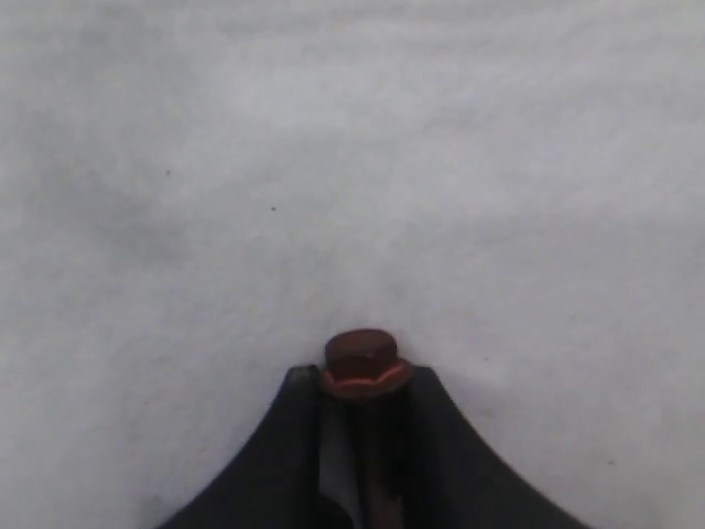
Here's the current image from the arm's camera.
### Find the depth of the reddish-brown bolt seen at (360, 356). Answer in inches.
4.0 in.

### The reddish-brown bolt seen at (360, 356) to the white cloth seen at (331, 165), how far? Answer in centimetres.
3.8 cm.

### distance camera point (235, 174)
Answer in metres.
0.108 m.

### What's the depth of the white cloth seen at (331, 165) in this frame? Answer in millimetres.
108 mm.

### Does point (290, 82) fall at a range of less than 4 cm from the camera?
No.

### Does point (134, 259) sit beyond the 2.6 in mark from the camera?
Yes.

